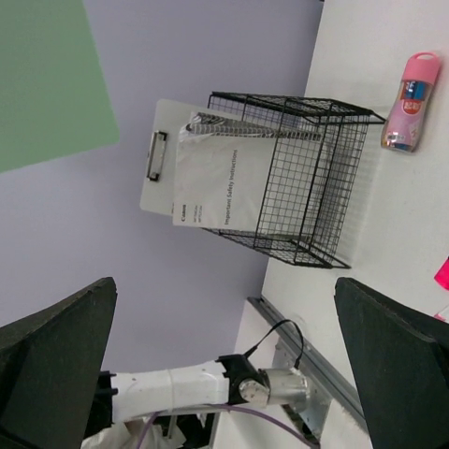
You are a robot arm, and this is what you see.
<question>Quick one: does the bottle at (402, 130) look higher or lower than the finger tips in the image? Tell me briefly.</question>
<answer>The bottle at (402, 130) is higher in the image.</answer>
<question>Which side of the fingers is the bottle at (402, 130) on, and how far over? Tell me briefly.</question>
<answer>For the bottle at (402, 130): 241 mm right.</answer>
